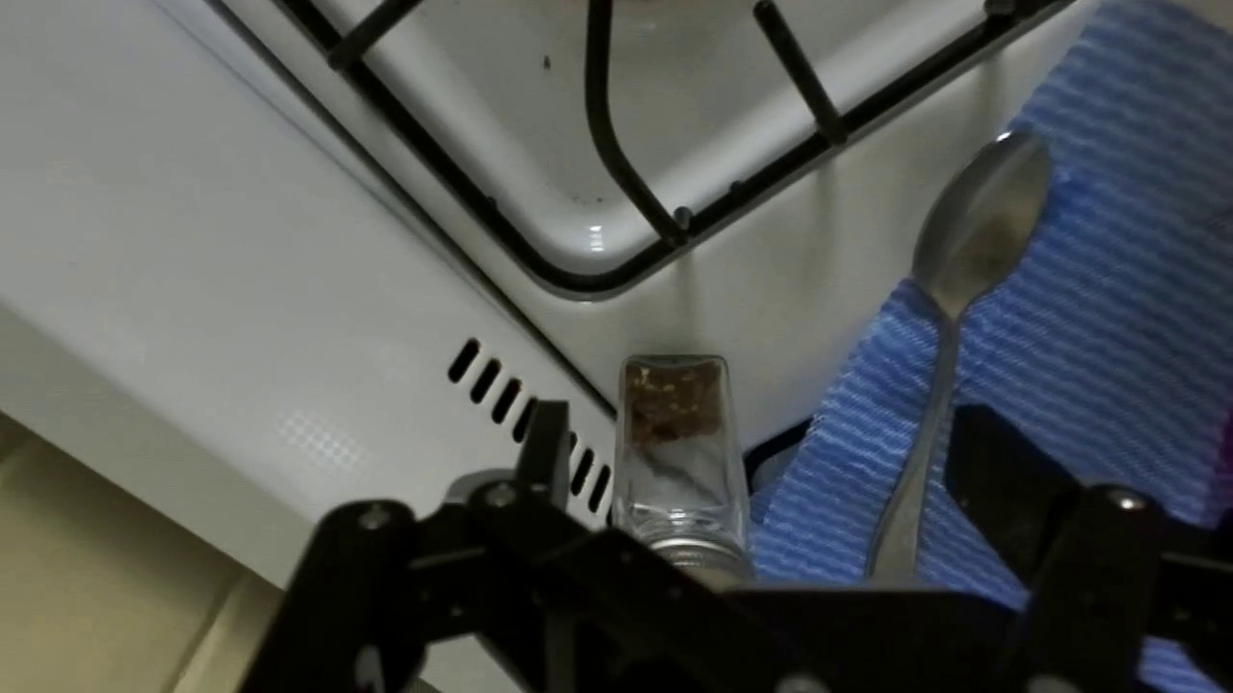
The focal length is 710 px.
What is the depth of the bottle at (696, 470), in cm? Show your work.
Real span ≈ 4.2 cm
Opposite edges: (616, 475), (743, 468)
Span in pixels = √((743 − 616)² + (475 − 468)²) = 127 px
Depth = focal length × real span / span in pixels = 710 × 4.2 / 127 = 23.5 cm
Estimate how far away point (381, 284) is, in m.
0.229
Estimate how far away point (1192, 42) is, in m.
0.213
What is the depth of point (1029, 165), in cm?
22.4
